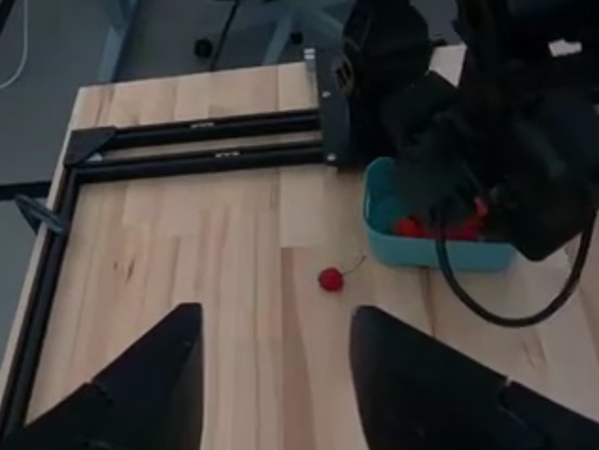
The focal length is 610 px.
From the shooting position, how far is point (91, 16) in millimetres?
2587

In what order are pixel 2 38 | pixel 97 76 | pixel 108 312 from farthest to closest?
pixel 2 38 → pixel 97 76 → pixel 108 312

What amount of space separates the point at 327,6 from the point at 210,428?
1.919 m

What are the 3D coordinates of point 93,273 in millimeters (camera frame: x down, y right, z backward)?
(54, -231, -659)

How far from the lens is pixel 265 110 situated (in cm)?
79.5

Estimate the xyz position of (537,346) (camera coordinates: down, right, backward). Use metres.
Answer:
(0.109, 0.210, -0.575)

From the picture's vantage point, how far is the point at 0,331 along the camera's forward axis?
5.305 feet

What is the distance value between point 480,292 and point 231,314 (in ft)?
0.798

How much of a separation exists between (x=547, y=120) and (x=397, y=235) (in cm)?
26.3

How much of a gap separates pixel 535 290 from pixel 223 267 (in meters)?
0.307

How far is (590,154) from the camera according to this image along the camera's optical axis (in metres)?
0.367

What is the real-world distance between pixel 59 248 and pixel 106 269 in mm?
68

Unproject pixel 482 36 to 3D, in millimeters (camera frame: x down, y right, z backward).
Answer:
(-112, 107, -380)

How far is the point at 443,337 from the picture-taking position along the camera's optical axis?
58.6cm

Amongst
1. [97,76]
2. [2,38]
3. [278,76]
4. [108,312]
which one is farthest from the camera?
[2,38]

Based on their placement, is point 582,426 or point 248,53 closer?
point 582,426

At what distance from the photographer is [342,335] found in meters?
0.594

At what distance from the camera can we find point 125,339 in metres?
0.605

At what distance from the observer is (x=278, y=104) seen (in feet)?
2.627

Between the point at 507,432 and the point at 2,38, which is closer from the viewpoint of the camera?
the point at 507,432

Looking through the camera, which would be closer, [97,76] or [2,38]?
[97,76]

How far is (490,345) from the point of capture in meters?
0.579

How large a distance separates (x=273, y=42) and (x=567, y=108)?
1955 millimetres
